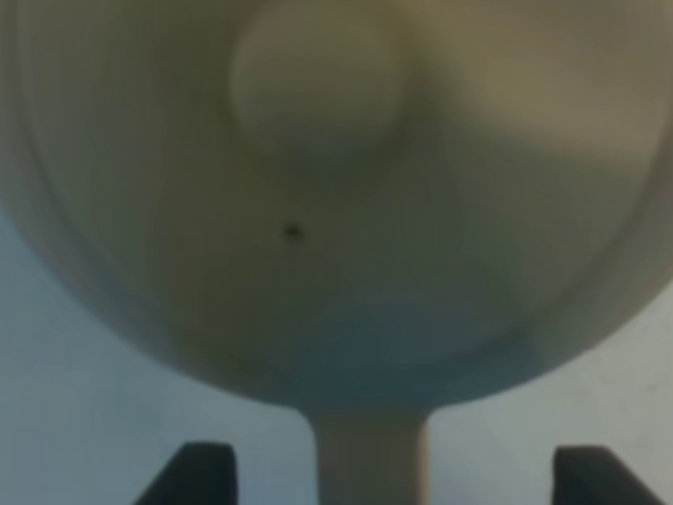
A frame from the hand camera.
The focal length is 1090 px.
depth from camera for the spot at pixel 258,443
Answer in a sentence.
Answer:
The spot at pixel 258,443 is at a depth of 20.9 centimetres.
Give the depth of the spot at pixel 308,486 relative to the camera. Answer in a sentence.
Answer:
Looking through the camera, the spot at pixel 308,486 is about 21.3 centimetres away.
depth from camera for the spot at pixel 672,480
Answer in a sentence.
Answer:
The spot at pixel 672,480 appears at a camera distance of 20.4 centimetres.
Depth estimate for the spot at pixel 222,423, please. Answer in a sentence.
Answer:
The distance between the lens and the spot at pixel 222,423 is 20.7 centimetres.
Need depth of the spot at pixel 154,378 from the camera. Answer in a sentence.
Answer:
Along the camera's viewing axis, the spot at pixel 154,378 is 20.3 centimetres out.
